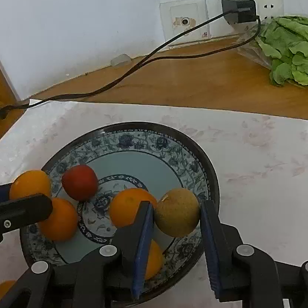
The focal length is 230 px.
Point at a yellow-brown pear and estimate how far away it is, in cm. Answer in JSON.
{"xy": [178, 211], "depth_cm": 11.4}
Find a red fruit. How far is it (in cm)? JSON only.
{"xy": [79, 181], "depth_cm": 17.4}
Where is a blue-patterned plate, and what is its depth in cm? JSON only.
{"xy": [178, 148], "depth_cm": 20.6}
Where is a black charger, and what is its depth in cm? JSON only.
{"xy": [239, 10], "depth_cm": 31.5}
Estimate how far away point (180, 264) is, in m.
0.132
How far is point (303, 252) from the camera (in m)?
0.134
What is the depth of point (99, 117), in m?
0.289
